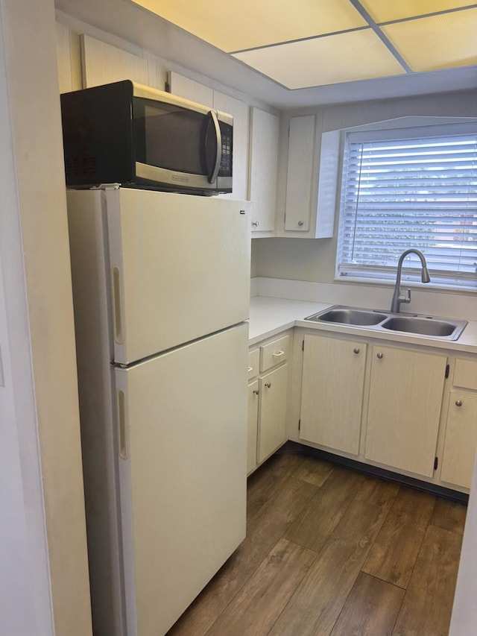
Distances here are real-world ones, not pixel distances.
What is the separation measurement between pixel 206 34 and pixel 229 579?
7.03ft

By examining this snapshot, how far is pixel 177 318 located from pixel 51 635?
3.16 feet

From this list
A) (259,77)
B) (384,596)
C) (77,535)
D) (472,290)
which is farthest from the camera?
(472,290)

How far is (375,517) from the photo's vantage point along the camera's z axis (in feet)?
7.42

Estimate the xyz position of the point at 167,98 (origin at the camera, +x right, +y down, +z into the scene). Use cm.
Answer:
(-22, -67, 135)

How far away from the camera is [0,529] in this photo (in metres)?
1.30

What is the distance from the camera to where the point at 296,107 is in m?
2.76

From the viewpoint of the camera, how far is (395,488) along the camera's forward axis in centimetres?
251

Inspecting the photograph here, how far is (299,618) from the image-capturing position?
1.70 metres

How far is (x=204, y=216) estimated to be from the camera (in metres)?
1.43

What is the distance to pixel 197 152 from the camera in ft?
4.91

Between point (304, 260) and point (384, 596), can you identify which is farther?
point (304, 260)

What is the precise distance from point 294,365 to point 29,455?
1772 mm

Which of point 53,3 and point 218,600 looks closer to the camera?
point 53,3

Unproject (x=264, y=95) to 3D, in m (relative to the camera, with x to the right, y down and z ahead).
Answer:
(0.14, -1.23, 2.47)

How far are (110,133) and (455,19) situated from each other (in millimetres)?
1165

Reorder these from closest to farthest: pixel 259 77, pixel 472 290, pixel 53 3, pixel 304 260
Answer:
1. pixel 53 3
2. pixel 259 77
3. pixel 472 290
4. pixel 304 260

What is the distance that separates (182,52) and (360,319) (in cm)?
185

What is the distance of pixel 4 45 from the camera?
0.94 meters

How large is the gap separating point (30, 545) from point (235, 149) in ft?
6.67

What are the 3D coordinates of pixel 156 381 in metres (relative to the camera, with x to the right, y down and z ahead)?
(-0.24, 0.19, 1.34)

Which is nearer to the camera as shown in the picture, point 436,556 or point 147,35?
point 147,35

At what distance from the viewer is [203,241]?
144 centimetres
